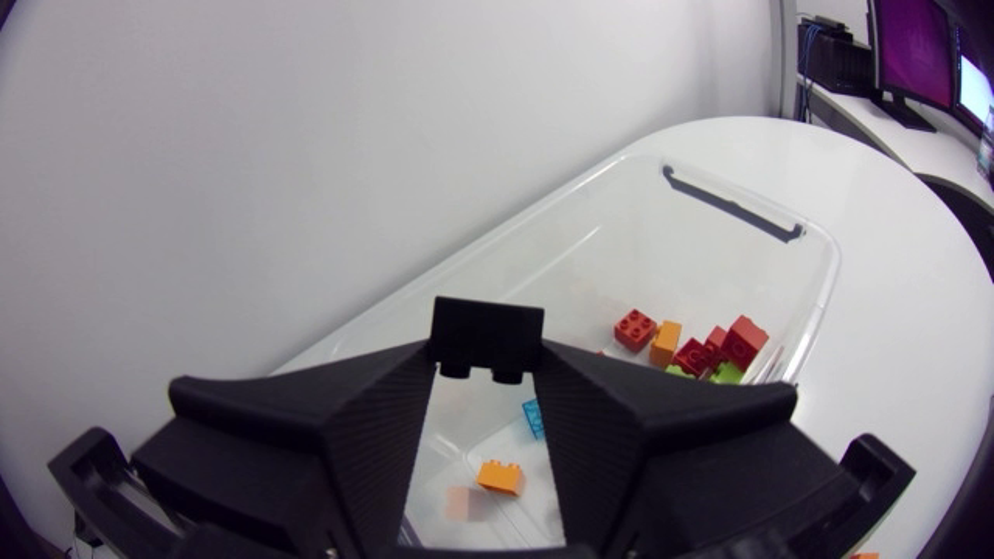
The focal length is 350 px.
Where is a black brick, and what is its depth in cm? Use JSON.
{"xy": [485, 336], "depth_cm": 10.0}
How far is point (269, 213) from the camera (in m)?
0.361
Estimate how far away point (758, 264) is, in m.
0.198
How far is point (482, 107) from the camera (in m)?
0.452
